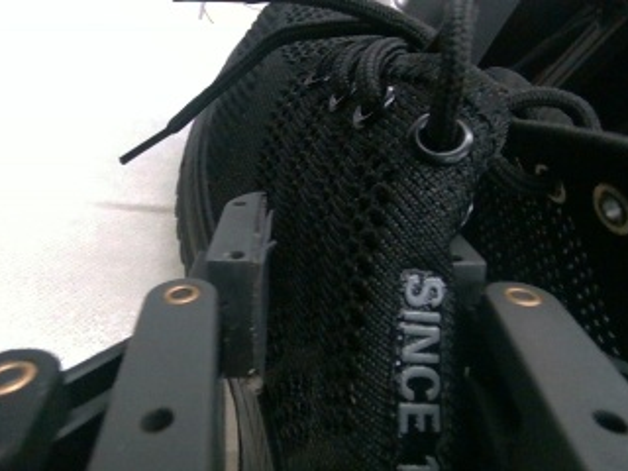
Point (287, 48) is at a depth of 5 in.
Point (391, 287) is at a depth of 3 in.
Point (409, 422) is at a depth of 3 in.
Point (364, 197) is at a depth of 3 in.
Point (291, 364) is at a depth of 4 in.
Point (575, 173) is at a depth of 4 in.
